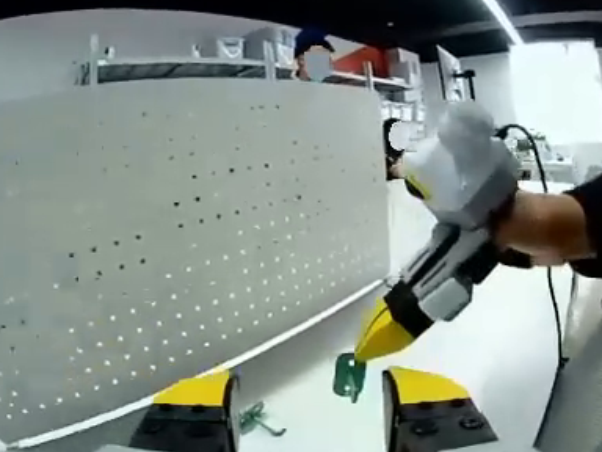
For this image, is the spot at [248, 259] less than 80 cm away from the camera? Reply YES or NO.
YES
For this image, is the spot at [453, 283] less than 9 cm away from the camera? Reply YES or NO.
NO
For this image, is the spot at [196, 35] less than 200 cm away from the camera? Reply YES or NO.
NO
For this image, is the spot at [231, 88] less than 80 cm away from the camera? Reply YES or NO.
YES
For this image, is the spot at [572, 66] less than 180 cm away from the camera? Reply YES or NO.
NO
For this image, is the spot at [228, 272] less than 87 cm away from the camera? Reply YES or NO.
YES
